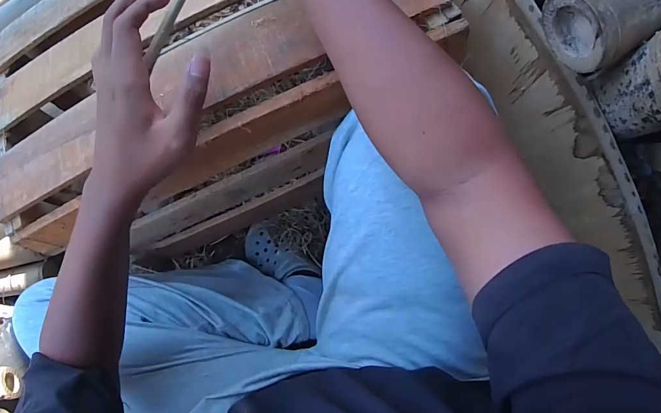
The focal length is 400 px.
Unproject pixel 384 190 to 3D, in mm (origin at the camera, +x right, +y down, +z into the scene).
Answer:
(48, -13, 349)

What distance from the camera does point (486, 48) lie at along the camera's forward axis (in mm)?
455

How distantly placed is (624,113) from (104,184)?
0.461m

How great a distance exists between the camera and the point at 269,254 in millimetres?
706

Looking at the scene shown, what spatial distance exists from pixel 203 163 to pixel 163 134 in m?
0.155

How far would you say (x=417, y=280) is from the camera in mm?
353

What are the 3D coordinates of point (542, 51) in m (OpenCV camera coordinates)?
(0.237, -0.158, 0.368)

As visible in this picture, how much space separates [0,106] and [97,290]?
0.336m

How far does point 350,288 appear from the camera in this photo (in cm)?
40.9

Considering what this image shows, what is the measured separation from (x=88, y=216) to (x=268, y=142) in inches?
8.39

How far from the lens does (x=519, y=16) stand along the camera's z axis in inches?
14.61

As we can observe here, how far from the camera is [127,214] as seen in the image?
10.91 inches

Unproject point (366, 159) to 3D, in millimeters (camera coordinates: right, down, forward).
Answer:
(33, -43, 362)

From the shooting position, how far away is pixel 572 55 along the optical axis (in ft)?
0.958

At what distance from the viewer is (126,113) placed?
0.242 metres

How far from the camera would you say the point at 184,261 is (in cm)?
73.9

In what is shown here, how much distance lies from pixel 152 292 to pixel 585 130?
1.865ft

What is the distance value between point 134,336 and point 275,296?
0.710 ft
